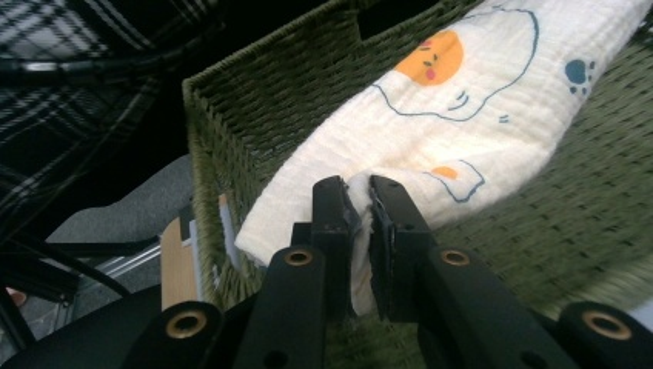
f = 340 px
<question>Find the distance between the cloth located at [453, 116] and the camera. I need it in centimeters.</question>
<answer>15 centimeters</answer>
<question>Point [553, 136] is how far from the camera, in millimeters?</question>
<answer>140 millimeters</answer>
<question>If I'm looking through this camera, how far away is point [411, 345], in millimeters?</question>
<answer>208 millimeters</answer>
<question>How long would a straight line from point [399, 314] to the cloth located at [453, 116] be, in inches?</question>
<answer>4 inches</answer>
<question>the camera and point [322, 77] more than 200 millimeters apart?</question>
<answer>Yes</answer>
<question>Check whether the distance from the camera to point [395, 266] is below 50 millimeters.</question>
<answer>No</answer>
